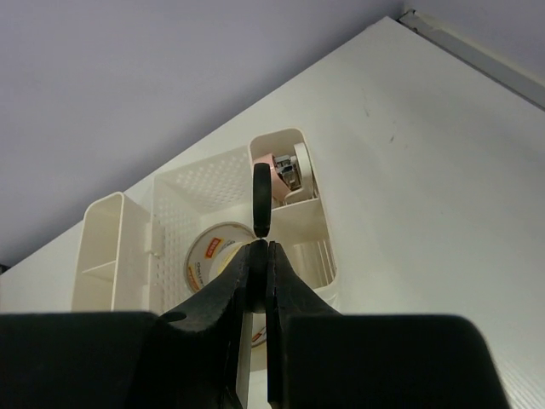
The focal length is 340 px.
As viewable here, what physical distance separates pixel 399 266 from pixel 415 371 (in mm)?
320

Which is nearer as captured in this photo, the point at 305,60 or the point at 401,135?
the point at 401,135

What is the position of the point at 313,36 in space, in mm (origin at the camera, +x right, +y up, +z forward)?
(58, 249, 488)

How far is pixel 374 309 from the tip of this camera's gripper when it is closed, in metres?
0.209

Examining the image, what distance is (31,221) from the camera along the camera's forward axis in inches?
18.98

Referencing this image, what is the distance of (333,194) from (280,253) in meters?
0.267

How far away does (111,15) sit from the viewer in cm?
35.1

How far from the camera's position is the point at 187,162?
1.562 ft

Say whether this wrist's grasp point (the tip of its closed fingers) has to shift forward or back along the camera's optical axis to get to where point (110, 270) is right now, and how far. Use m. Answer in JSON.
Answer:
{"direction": "forward", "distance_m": 0.129}

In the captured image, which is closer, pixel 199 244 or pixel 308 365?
pixel 308 365

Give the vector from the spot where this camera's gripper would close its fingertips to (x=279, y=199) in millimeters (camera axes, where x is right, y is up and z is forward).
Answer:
(9, 25, 109)

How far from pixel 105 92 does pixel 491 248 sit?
0.454m

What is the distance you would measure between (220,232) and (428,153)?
0.808ft

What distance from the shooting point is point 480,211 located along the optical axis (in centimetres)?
32.9

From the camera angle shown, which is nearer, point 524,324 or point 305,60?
point 524,324

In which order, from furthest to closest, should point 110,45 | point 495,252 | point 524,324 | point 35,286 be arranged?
point 35,286 > point 110,45 > point 495,252 > point 524,324

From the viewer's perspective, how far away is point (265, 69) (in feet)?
1.601

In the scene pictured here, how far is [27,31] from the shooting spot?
32.7 cm

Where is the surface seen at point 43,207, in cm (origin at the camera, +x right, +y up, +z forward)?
(-32.9, 0.0, 47.4)

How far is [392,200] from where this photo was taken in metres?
0.362

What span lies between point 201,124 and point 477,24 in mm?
393

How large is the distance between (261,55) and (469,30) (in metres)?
0.278

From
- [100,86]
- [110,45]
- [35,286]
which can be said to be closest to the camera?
[110,45]

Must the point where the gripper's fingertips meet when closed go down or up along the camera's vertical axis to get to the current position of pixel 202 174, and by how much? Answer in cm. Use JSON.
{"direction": "up", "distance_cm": 5.3}

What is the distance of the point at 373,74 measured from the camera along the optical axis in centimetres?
45.4

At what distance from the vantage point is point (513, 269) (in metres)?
0.297

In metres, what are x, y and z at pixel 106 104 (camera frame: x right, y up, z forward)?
(-0.208, 0.128, 0.415)
